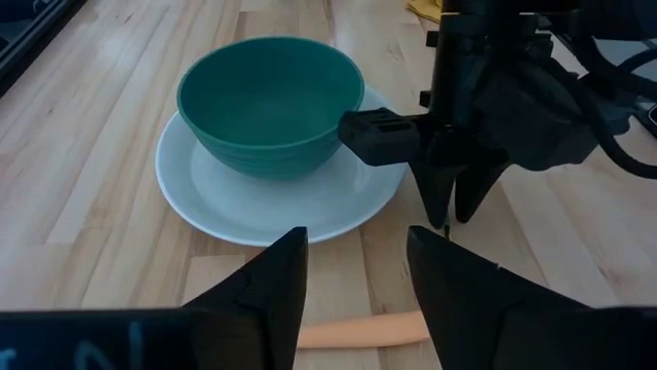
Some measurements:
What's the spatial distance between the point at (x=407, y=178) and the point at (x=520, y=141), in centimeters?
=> 13.7
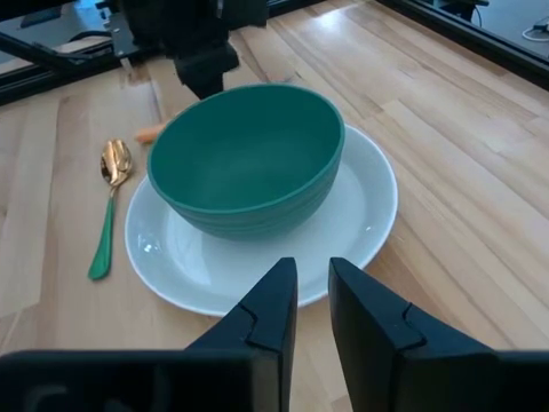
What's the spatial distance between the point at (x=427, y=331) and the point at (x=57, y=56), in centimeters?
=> 67.2
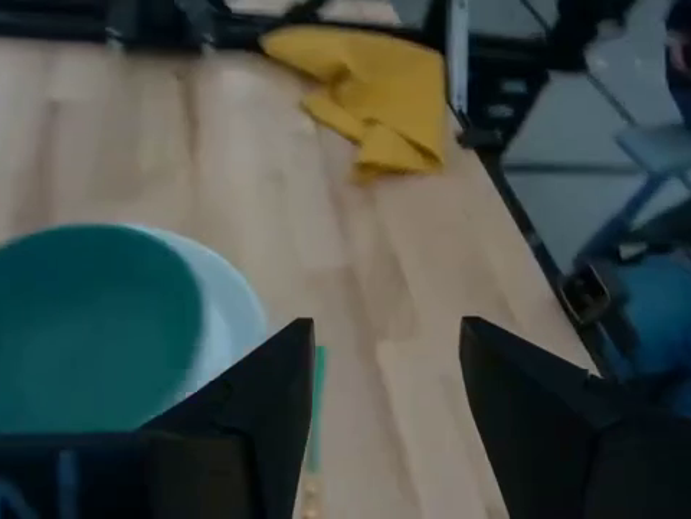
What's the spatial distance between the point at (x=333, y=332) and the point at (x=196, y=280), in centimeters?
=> 13.0
